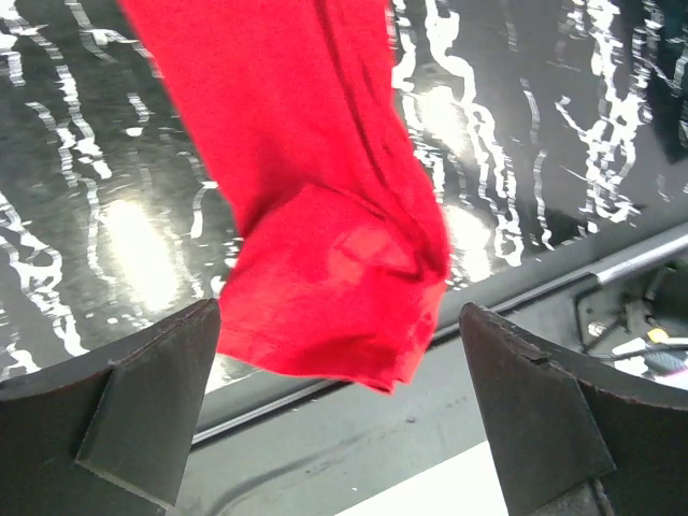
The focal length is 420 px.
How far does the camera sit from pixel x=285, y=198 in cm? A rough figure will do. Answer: about 29 centimeters
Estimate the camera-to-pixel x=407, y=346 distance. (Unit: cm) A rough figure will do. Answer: about 35 centimeters
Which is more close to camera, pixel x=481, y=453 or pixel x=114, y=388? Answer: pixel x=114, y=388
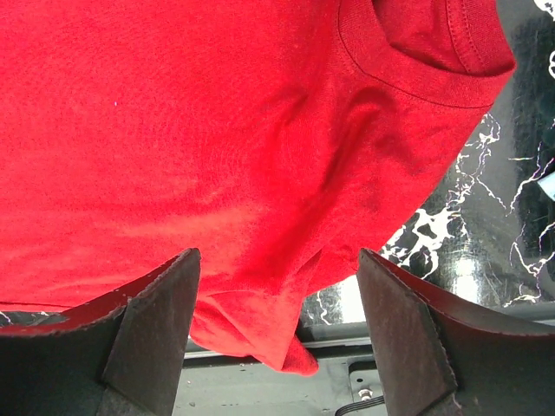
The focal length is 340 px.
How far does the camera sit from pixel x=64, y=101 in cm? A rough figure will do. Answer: about 23 centimeters
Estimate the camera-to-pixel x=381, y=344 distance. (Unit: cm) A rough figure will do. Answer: about 11 centimeters
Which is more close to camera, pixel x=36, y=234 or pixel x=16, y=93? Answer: pixel x=16, y=93
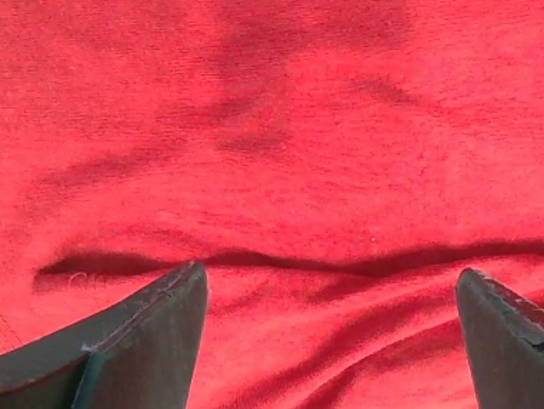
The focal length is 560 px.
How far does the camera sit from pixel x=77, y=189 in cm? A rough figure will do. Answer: about 21 centimeters
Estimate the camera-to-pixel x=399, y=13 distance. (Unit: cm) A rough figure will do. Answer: about 17 centimeters
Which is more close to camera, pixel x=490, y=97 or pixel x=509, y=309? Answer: pixel x=509, y=309
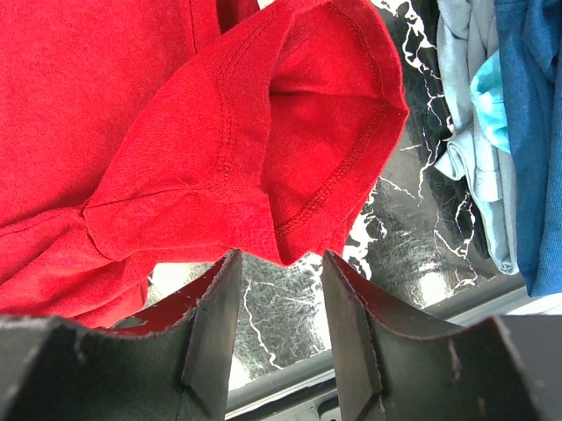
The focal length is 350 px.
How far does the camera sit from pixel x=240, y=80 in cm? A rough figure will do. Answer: about 15 centimeters
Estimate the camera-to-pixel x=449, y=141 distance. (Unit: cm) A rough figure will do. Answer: about 23 centimeters
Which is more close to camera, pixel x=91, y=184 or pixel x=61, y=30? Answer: pixel x=61, y=30
